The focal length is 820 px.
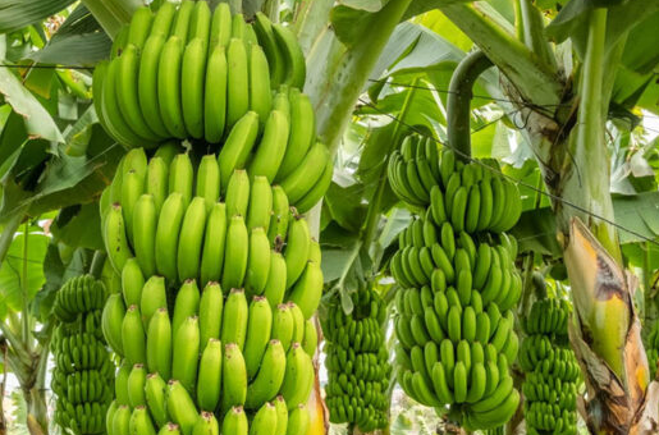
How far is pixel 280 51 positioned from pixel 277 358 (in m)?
0.74

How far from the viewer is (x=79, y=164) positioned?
349cm

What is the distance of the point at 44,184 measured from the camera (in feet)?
12.3

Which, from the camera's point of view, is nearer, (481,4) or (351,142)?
(481,4)

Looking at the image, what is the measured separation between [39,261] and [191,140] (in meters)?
4.49

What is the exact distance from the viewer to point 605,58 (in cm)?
292

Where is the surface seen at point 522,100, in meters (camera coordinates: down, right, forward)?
(-0.44, 0.73, 3.15)

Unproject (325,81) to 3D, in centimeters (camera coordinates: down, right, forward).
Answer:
(-35, -1, 215)

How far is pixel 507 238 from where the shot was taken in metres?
3.04

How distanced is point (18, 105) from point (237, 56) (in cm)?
178

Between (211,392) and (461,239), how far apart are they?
1.65 metres

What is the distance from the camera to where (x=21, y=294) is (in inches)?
232

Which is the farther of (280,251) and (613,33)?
(613,33)

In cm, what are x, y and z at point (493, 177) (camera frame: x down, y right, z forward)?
(-15, 61, 308)

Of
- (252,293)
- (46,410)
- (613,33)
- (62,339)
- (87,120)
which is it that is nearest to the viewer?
(252,293)

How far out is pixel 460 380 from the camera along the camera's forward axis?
2661 mm

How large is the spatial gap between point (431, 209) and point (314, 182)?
1246 mm

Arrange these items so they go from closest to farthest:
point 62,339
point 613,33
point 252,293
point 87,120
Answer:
point 252,293, point 613,33, point 87,120, point 62,339

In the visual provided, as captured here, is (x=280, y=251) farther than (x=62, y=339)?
No

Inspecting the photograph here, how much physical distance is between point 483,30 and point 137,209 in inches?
69.3

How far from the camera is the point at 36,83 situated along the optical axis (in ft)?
13.0

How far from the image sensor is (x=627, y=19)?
2812mm

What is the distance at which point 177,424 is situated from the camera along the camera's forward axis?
4.69 ft
